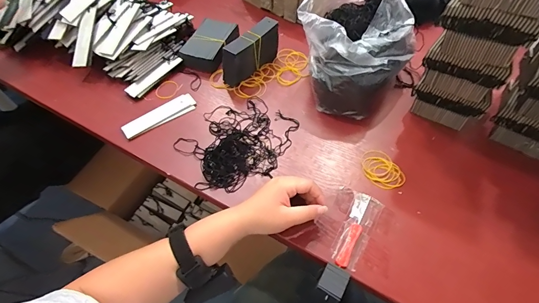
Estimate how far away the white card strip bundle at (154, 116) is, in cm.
57.1
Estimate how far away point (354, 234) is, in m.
0.441
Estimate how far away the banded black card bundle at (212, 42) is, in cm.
65.3
